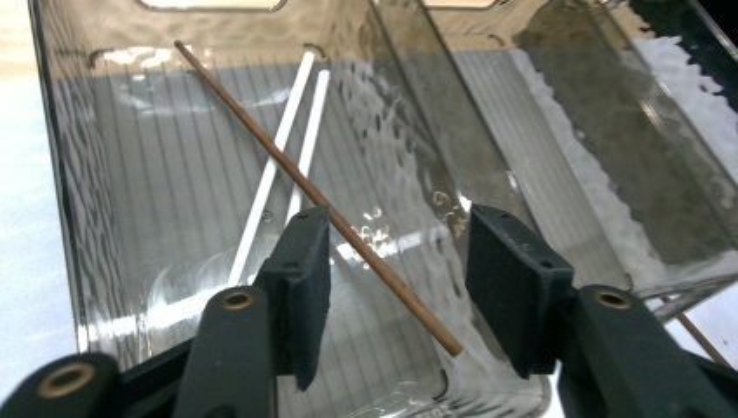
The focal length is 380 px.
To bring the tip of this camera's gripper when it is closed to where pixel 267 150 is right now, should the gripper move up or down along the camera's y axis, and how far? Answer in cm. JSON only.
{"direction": "up", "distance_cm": 4.3}

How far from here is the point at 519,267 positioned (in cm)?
7.6

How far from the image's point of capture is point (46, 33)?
0.480 ft

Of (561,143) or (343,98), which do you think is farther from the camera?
(561,143)

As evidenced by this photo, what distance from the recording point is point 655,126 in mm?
261

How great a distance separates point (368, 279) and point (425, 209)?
5.6cm

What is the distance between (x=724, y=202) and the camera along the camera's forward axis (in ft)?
0.882

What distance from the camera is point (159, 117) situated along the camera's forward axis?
0.725 ft

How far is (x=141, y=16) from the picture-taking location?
21.9cm

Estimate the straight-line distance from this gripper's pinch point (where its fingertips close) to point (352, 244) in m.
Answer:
0.102

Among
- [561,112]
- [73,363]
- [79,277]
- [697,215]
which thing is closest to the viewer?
[73,363]

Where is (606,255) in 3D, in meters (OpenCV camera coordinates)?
(0.190, 0.037, 0.300)

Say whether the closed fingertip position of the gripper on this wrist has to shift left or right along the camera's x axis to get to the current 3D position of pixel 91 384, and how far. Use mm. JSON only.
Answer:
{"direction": "left", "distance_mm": 47}

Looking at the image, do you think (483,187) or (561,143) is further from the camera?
(561,143)

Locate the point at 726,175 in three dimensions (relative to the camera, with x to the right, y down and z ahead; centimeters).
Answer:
(25.2, -2.4, 26.4)

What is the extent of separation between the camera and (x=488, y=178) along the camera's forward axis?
206 mm

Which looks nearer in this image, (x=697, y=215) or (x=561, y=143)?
(x=697, y=215)

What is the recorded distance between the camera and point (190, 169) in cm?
21.5

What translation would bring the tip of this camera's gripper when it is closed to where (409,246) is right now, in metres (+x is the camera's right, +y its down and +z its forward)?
(0.015, 0.015, 0.111)

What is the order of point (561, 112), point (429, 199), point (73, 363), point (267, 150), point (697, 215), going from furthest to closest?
point (561, 112) → point (697, 215) → point (267, 150) → point (429, 199) → point (73, 363)

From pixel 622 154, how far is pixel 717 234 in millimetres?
79

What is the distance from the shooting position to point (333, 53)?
0.867 ft

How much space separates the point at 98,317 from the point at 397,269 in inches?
6.00

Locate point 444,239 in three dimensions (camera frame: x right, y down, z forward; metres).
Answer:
(0.039, 0.015, 0.193)

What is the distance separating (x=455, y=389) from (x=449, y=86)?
0.173m

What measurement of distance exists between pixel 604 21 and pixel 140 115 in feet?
1.104

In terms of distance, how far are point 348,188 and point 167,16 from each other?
0.491 ft
